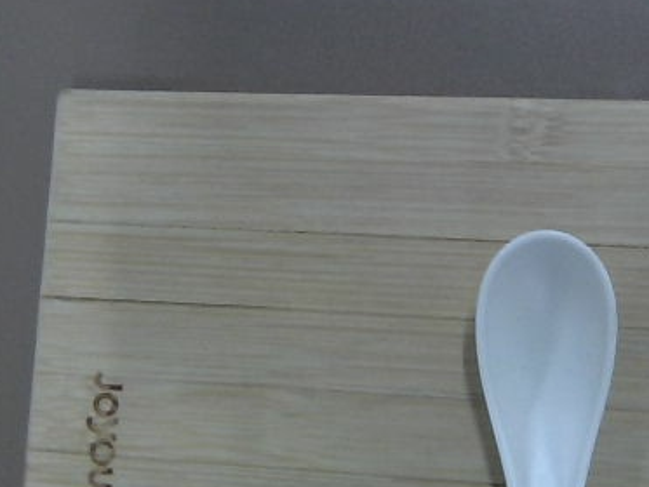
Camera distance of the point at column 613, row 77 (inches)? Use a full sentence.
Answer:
In this image, the depth of the point at column 613, row 77 is roughly 9.2 inches.
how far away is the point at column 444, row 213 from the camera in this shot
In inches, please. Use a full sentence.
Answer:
Relative to the camera, the point at column 444, row 213 sits at a depth of 9.0 inches.
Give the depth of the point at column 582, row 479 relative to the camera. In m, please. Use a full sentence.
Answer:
The depth of the point at column 582, row 479 is 0.205 meters.
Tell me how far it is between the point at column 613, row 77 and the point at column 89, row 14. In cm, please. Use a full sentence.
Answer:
In the real scene, the point at column 613, row 77 and the point at column 89, row 14 are separated by 16.8 centimeters, point to point.
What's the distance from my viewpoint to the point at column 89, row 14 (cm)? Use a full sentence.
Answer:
From the viewpoint of this photo, the point at column 89, row 14 is 26.8 centimeters away.
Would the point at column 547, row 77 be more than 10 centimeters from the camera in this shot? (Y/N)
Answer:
Y
